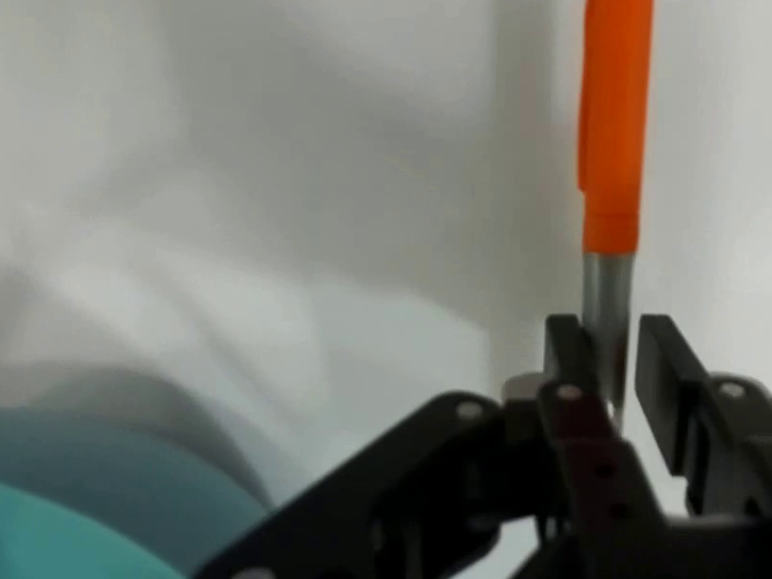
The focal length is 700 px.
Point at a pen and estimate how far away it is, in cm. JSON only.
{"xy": [615, 6], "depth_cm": 13.9}
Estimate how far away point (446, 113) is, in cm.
17.6
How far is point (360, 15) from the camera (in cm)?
17.0
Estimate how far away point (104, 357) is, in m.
0.199
